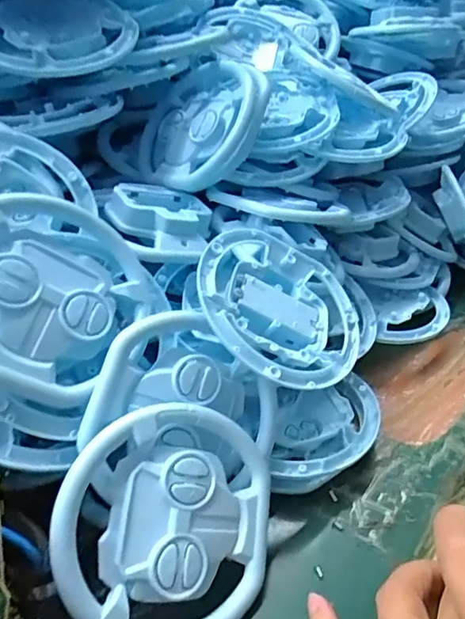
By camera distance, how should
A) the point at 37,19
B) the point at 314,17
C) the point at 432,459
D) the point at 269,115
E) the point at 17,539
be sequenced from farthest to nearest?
the point at 314,17, the point at 269,115, the point at 37,19, the point at 432,459, the point at 17,539

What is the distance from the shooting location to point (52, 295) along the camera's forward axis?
0.823ft

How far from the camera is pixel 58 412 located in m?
0.244

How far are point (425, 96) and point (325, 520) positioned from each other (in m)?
0.348

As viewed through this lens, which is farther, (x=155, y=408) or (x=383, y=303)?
(x=383, y=303)

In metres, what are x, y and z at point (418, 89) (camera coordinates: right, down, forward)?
(0.162, -0.191, 0.429)

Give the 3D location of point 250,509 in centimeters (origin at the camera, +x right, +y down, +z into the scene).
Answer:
(1.0, 10.0, 25.4)

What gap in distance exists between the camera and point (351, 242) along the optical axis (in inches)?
16.11

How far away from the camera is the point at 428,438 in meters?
0.324

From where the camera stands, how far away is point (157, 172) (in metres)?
0.370

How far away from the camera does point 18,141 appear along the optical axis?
295 millimetres

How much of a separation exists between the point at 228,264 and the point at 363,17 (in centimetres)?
33.3

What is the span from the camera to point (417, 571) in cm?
20.9

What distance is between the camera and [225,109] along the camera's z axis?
1.155 ft

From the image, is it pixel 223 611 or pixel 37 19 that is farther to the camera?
pixel 37 19

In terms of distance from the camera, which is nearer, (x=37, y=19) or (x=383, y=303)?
(x=37, y=19)

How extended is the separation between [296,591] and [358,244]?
26.1cm

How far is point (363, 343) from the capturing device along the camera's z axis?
35.2 centimetres

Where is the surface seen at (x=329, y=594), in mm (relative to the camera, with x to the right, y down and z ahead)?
(47, 138, 243)

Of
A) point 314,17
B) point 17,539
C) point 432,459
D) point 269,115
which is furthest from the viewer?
point 314,17

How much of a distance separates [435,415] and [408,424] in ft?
0.074

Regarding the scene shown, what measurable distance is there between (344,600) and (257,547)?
0.157ft

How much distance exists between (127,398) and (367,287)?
0.235 m
